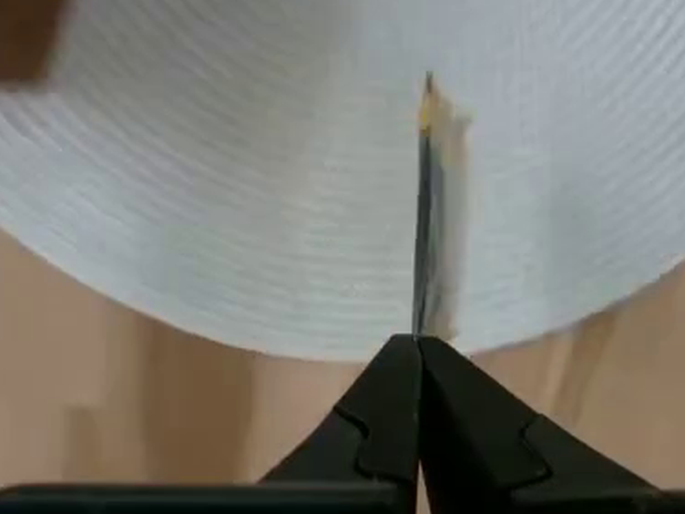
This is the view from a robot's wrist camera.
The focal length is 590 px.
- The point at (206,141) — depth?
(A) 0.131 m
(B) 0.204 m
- B
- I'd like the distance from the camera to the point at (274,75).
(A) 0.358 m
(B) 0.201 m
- B
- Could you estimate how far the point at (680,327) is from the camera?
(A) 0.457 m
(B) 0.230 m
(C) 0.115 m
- B
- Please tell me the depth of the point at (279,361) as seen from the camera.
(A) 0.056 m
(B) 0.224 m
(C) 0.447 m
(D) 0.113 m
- B
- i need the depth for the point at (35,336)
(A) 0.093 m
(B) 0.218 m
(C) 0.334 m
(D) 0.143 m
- B
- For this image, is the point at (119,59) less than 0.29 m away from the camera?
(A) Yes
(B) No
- A
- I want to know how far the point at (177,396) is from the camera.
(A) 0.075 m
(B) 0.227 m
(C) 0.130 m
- B
